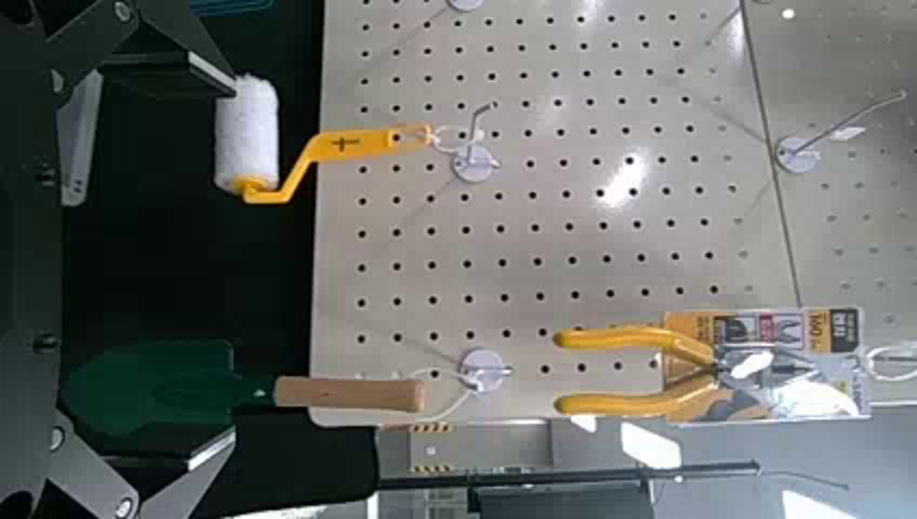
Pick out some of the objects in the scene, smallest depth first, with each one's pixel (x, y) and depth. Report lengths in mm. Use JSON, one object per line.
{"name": "yellow handled pliers", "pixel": [684, 392], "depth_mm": 283}
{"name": "white pegboard", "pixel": [853, 219], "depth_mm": 394}
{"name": "metal pegboard hook", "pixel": [472, 161], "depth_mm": 399}
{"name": "white pegboard", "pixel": [634, 182], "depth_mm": 401}
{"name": "metal pegboard hook", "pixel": [796, 154], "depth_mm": 404}

